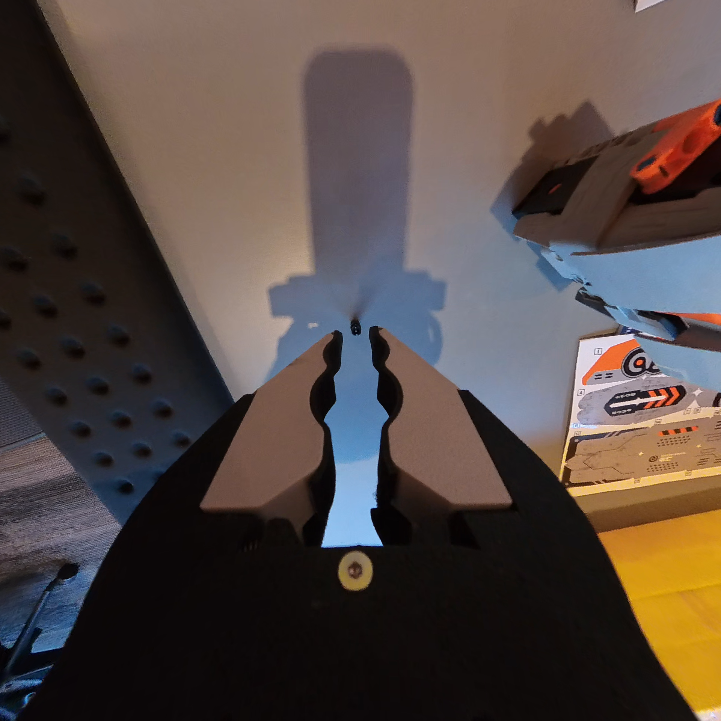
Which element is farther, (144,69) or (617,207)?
(144,69)

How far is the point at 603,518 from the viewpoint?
24.7 cm

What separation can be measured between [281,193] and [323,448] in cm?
12.9

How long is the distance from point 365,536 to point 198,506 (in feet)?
0.692

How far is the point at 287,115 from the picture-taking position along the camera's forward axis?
0.136m

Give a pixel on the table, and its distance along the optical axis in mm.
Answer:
(234, 117), 135 mm

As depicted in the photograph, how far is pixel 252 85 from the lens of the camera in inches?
5.15

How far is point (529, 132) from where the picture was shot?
0.471ft

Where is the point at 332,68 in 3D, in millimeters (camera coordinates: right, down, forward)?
(-12, -126, 130)

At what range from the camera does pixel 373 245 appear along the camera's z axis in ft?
0.521

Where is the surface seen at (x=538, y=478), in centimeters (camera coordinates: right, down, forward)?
(4.1, 2.7, 6.9)

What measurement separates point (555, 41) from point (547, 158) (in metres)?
0.043

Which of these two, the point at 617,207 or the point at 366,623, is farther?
the point at 617,207

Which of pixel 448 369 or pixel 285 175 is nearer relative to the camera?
pixel 285 175

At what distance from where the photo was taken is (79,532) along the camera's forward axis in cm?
114.3

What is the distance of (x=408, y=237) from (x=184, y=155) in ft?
0.366

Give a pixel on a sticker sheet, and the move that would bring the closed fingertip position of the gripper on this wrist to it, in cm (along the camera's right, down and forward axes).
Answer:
[643,421], offset (19.7, 5.5, 5.6)

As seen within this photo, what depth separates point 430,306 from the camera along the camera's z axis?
173 mm

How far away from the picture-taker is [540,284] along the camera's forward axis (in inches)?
6.75

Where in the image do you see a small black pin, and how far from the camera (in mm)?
[355, 326], 166 mm
